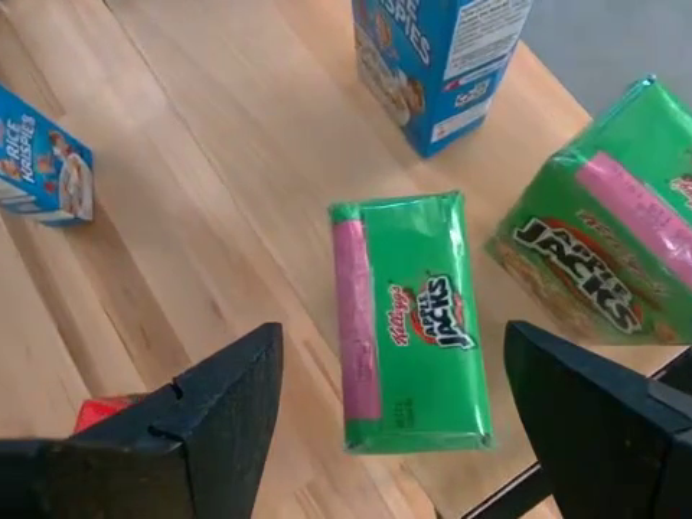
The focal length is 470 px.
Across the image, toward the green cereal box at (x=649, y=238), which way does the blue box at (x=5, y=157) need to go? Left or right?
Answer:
Right
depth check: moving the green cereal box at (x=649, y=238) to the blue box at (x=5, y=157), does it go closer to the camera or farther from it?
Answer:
Farther
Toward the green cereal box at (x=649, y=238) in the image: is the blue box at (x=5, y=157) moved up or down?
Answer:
Down
